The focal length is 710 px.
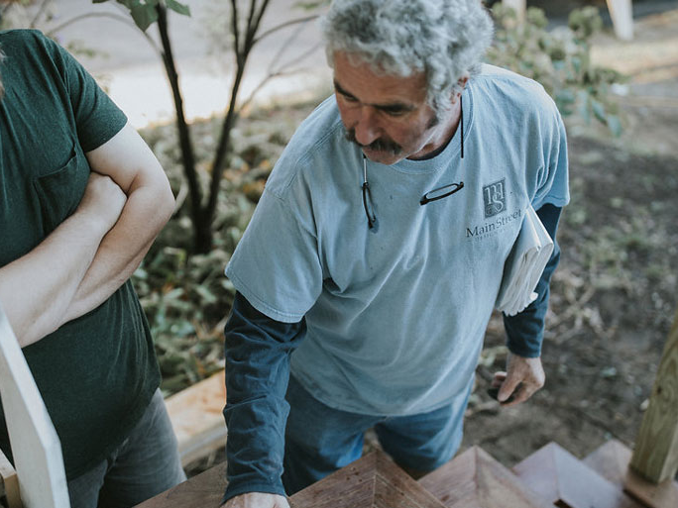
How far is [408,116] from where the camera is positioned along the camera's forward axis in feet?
4.34

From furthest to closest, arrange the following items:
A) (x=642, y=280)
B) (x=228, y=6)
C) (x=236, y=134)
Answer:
(x=228, y=6) > (x=236, y=134) > (x=642, y=280)

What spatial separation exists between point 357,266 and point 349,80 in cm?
42

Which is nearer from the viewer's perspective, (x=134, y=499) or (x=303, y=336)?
(x=303, y=336)

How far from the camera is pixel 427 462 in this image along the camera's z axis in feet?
7.34

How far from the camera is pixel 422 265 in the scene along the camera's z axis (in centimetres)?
158

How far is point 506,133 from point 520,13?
673 cm

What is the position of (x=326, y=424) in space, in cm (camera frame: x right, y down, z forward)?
(-4, 48, 197)

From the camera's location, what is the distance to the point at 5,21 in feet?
10.5

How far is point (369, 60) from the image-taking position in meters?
1.25

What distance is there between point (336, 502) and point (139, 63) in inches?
215

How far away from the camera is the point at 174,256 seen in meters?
3.97

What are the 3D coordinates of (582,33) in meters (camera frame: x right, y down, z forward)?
(1.04, -0.95, 3.17)

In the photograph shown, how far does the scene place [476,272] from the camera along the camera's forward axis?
1.67m

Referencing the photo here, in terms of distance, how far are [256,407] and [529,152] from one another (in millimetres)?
833

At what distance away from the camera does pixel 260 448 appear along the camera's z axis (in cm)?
142

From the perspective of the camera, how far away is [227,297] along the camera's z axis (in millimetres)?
3852

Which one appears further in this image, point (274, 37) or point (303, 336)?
point (274, 37)

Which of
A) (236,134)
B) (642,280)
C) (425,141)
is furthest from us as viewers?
(236,134)

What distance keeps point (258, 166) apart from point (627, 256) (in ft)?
8.15

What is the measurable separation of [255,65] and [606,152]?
3094 millimetres

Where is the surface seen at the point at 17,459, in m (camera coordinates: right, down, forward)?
(-0.51, 0.33, 1.08)

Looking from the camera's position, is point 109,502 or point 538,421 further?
point 538,421
